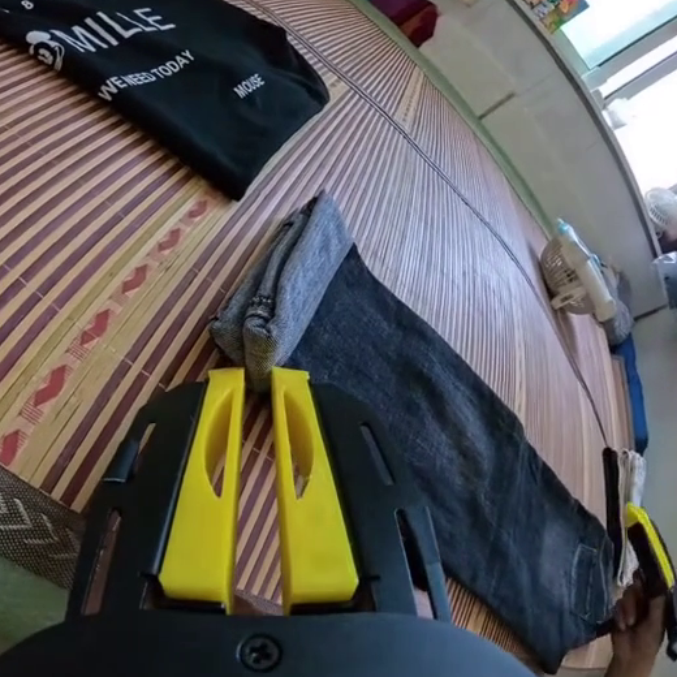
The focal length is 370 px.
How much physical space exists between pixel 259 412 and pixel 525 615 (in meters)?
0.677

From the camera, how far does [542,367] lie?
36.47 inches

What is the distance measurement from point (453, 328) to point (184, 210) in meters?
0.450

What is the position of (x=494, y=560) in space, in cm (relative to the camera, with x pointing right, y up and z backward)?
(26.4, -33.6, -49.9)

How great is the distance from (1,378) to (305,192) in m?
0.414

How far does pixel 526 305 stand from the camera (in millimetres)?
996

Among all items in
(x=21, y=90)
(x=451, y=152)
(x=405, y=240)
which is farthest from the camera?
(x=451, y=152)

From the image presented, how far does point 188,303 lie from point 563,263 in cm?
160.2

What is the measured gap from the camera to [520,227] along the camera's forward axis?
1.431 meters

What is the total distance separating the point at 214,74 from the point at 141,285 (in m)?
0.347

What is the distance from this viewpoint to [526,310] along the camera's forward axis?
0.973 m

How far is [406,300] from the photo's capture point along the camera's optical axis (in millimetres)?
542

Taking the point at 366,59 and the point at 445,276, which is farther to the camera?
the point at 366,59

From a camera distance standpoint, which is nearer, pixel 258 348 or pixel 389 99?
pixel 258 348

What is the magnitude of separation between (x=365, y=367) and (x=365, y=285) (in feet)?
0.317

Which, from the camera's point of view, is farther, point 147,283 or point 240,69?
point 240,69

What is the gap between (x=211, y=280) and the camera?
0.318 metres

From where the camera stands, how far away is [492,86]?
187.9 centimetres

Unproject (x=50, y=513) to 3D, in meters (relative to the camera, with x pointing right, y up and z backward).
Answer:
(-0.175, -0.110, -0.163)

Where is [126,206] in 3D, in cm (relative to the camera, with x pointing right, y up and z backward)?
(-18.3, 12.4, -28.1)

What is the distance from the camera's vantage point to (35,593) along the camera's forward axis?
0.468ft

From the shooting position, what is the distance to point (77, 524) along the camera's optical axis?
0.172 meters

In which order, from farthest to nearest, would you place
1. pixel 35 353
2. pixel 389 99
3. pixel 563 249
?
pixel 563 249 > pixel 389 99 > pixel 35 353
